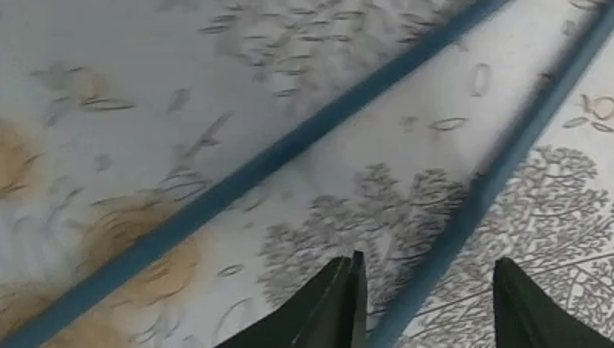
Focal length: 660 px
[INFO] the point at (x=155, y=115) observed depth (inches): 6
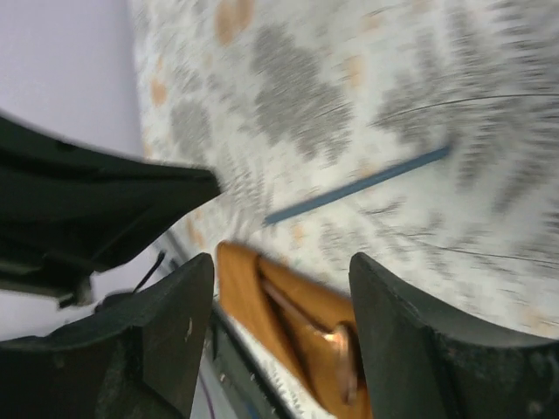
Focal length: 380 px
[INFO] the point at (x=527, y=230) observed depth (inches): 6
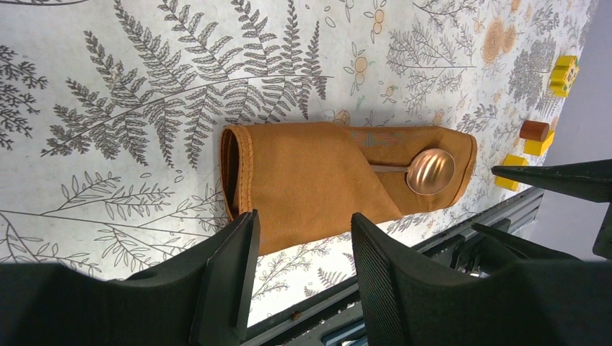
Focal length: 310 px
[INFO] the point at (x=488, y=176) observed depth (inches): 18
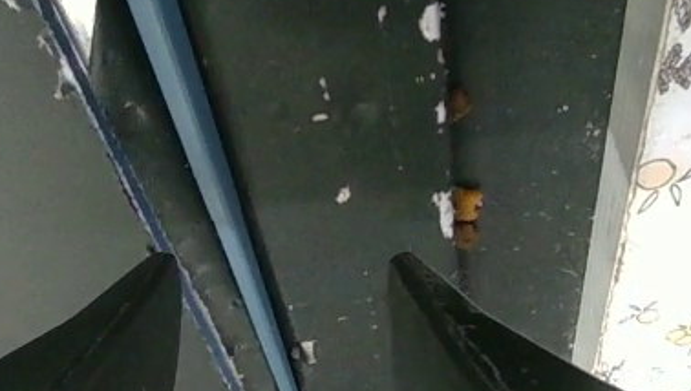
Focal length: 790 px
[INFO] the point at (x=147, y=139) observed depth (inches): 6
